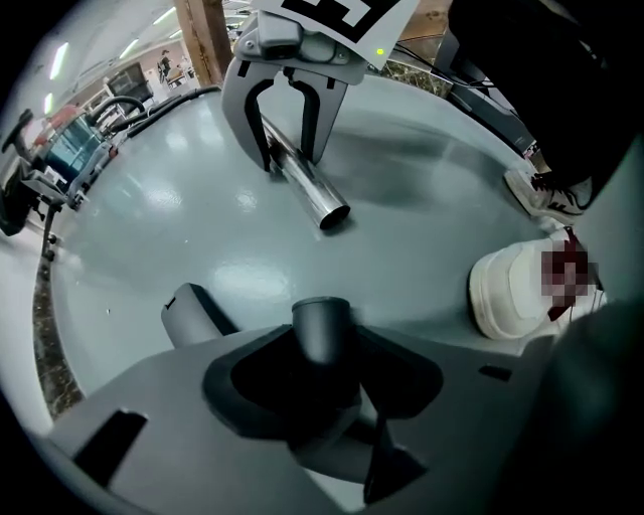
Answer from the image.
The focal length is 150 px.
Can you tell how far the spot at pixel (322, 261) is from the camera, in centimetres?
approx. 13.0cm
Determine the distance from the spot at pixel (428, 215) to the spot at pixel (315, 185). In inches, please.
approx. 5.2in
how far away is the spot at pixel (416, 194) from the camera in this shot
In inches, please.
approx. 6.4in
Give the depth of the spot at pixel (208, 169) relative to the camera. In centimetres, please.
approx. 17.3cm
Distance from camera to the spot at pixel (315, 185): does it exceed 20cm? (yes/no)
no
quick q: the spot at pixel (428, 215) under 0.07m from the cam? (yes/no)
no
